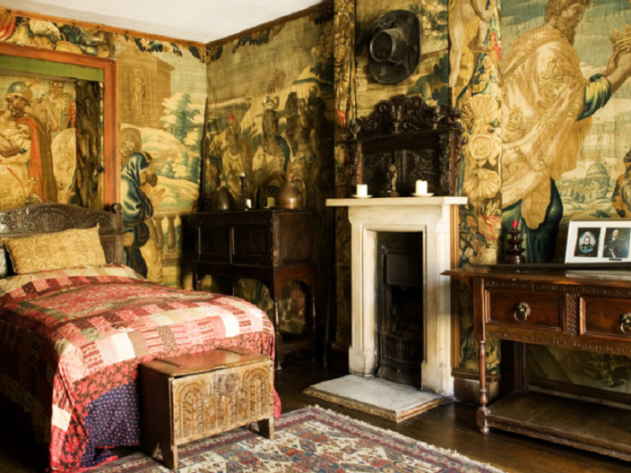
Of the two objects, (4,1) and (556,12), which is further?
(4,1)

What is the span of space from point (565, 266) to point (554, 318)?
13.1 inches

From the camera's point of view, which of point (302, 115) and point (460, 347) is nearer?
point (460, 347)

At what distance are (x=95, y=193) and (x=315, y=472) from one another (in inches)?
155

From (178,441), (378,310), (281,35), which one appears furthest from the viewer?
(281,35)

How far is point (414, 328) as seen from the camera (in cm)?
479

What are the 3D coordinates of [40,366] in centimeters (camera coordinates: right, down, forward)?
(-151, 72, 355)

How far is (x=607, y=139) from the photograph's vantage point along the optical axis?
3820 mm

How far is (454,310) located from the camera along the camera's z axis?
4374mm

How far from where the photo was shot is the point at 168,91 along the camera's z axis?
6585mm

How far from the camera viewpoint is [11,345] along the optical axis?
13.3ft

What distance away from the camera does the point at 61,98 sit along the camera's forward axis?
6.18 meters

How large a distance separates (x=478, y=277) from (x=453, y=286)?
0.74 meters

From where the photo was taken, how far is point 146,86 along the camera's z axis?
6411 millimetres

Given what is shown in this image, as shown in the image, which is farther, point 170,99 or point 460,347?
point 170,99

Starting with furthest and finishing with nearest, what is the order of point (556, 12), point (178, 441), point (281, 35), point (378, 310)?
point (281, 35) → point (378, 310) → point (556, 12) → point (178, 441)

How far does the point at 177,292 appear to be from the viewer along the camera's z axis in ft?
15.2

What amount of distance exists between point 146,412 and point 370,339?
1.94 m

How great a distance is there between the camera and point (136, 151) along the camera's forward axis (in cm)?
634

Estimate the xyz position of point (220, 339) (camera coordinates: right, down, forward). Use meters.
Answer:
(-0.57, 0.63, 3.93)

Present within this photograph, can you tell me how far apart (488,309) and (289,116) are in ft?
9.64

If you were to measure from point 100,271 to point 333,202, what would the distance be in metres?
1.99

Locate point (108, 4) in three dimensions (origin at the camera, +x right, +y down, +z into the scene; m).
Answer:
(-1.72, -1.93, 5.48)
